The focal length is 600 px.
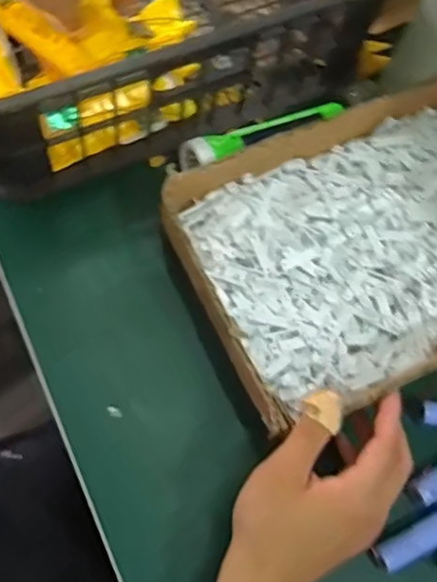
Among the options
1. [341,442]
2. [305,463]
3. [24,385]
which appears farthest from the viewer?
[24,385]

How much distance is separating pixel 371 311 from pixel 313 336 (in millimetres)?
58

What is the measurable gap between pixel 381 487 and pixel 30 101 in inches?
13.81

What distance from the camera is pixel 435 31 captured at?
0.495 m

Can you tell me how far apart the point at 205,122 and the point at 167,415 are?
10.77 inches

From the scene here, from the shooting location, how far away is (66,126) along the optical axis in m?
0.486

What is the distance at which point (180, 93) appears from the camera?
502 millimetres

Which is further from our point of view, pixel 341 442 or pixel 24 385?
pixel 24 385

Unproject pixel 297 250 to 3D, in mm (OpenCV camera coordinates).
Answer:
(66, -37, 512)

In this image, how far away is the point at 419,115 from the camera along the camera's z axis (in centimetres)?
58.6

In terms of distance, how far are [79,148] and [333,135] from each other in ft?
0.770

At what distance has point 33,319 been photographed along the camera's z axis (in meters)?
0.521

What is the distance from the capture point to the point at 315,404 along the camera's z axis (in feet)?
1.331

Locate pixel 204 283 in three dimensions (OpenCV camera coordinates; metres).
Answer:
(-0.012, -0.008, 0.450)

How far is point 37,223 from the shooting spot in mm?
529

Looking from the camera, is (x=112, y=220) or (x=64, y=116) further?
(x=112, y=220)

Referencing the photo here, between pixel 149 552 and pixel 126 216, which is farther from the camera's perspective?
pixel 126 216

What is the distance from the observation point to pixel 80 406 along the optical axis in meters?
0.509

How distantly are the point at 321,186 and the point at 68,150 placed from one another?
0.769 ft

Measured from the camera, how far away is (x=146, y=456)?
49.4cm

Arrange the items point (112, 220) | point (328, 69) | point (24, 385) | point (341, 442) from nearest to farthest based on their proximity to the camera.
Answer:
point (341, 442) < point (112, 220) < point (328, 69) < point (24, 385)

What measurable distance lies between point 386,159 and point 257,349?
22.5 cm

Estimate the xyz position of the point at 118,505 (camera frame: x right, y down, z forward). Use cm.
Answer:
(-8.0, 16.3, 48.4)
